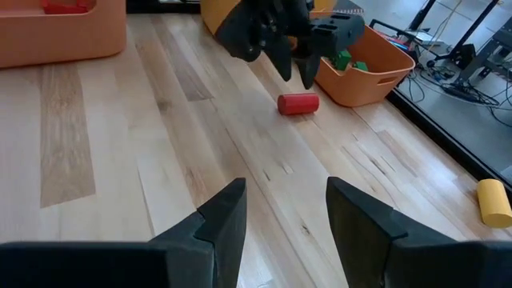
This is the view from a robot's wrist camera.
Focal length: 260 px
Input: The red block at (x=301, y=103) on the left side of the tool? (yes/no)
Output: No
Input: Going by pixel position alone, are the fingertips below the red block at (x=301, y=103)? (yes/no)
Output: Yes
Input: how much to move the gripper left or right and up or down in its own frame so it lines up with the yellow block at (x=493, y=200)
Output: 11.5 in right, 5.1 in down
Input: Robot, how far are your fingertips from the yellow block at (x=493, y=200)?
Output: 14.7 in
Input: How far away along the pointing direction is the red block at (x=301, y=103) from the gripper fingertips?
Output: 11.5 in
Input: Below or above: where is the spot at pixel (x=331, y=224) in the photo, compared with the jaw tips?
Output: Below
